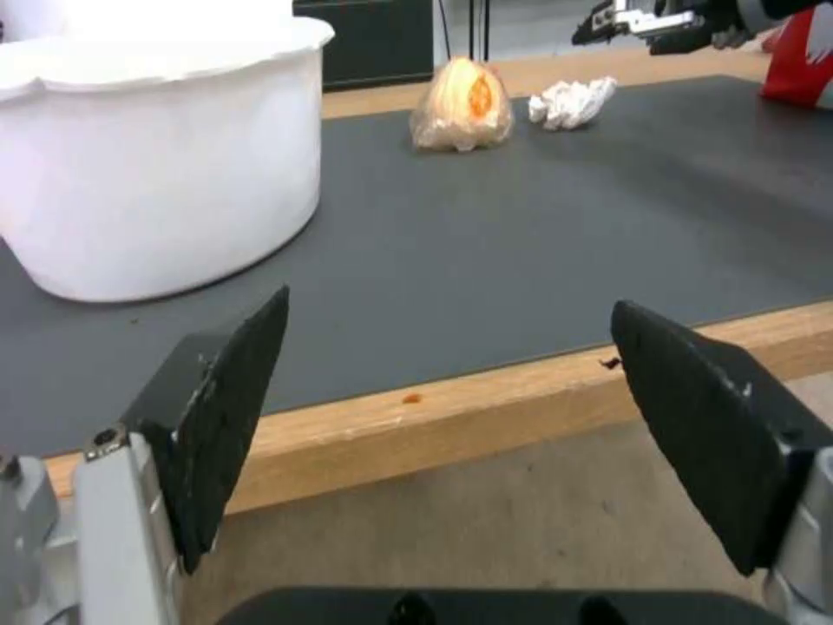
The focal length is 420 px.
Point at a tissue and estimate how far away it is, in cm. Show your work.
Pixel: (568, 105)
Opposite edges: (529, 109), (606, 101)
Size in pixels = √((606 - 529)² + (109 - 101)²) = 77 px
True size ≈ 7.5 cm
Depth = focal length × true size / size in pixels = 420 × 7.5 / 77 = 40.9 cm
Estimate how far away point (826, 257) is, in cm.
23.1
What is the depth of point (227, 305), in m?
0.23
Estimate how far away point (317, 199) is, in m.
0.30
